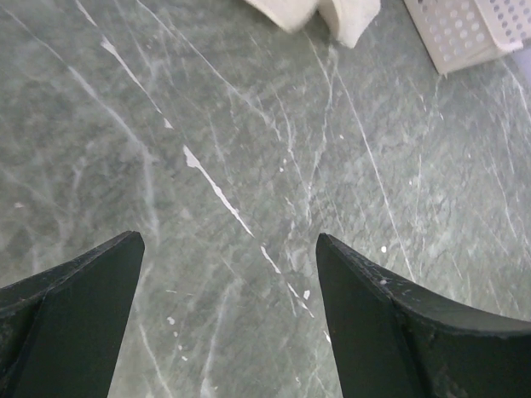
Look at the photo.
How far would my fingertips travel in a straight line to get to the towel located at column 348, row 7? around 14.6 inches
